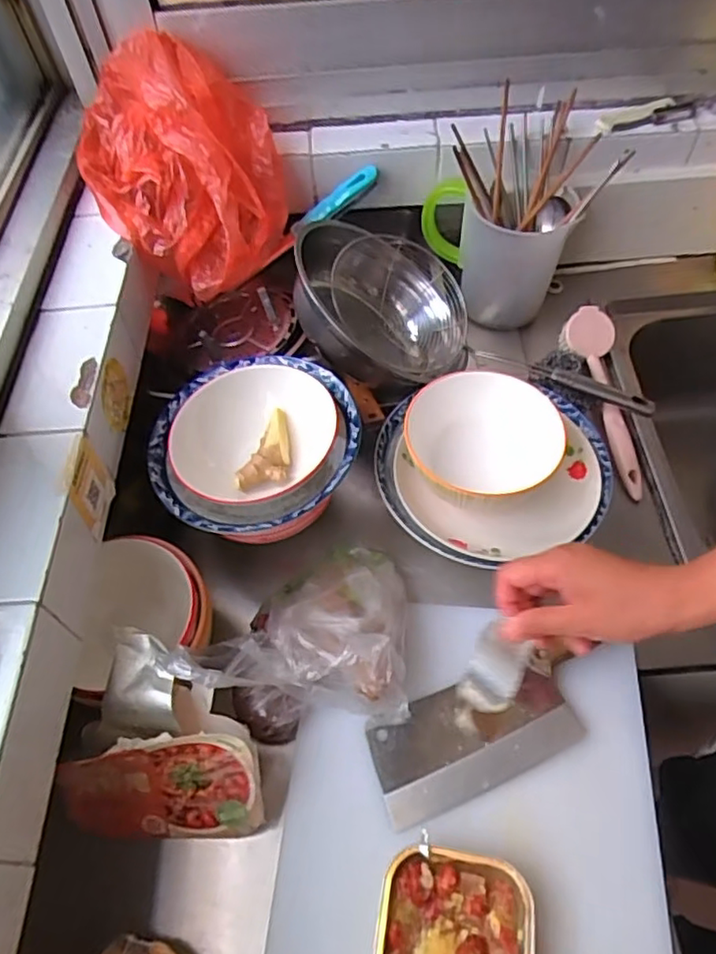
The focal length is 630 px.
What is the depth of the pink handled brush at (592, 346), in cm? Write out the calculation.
Edges: (597, 306), (634, 502)
Physical size parallel to the image plane ~ 23.2 cm
Apparent size = sqrt((634 - 597)**2 + (502 - 306)**2) = 199 px
Depth = focal length * physical size / apparent size = 630 * 23.2 / 199 = 73.4 cm
